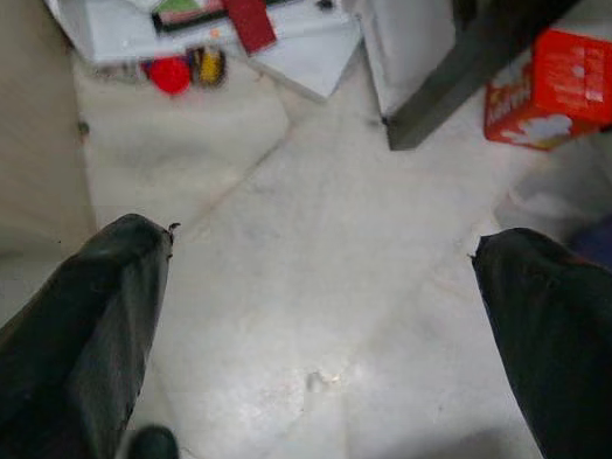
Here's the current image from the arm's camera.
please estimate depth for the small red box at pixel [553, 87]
62.8 cm
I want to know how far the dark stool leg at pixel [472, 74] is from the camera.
49.6 cm
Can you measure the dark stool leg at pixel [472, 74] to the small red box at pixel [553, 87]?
20.0 cm
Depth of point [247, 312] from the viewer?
64.5 cm
